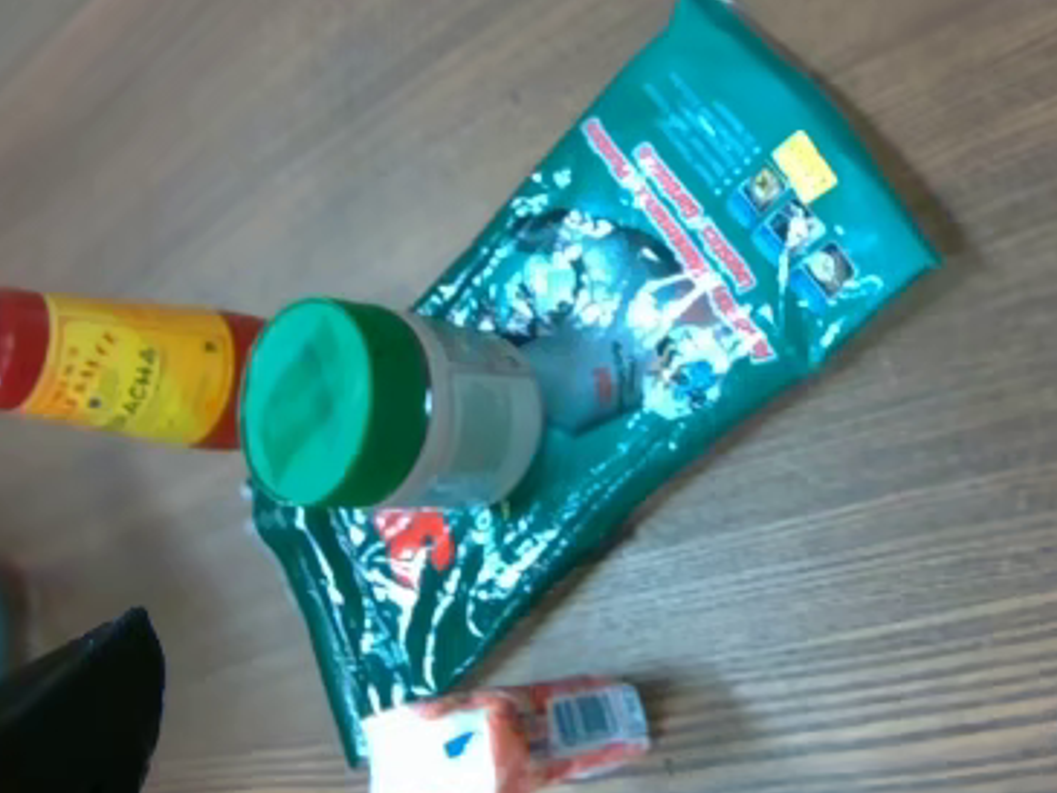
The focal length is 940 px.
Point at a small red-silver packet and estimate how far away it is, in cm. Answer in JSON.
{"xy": [470, 748], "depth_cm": 25.4}
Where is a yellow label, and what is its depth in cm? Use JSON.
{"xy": [137, 380], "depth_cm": 35.7}
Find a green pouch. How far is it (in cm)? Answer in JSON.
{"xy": [702, 241], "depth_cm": 30.3}
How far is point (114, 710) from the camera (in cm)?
8.7
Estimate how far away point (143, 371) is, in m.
0.358
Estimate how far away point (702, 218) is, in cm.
30.4
